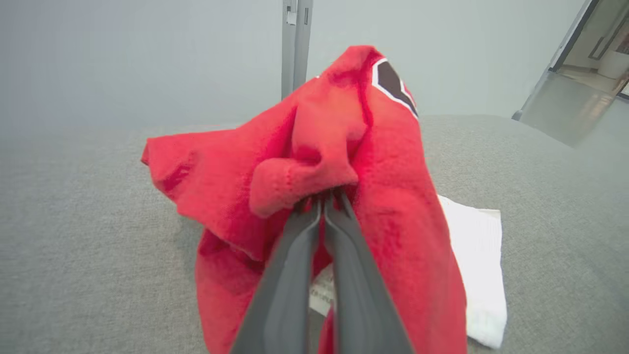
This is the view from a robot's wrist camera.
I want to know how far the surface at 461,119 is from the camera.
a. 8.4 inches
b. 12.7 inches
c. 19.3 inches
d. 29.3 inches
c.
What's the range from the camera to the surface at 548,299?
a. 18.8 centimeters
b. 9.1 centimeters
a.
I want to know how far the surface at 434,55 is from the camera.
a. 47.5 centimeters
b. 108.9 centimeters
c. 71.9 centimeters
c.
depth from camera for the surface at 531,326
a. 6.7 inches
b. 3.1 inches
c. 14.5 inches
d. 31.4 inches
a.
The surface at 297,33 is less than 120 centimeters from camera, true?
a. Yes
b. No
a.
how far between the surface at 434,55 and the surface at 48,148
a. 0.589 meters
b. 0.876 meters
b.
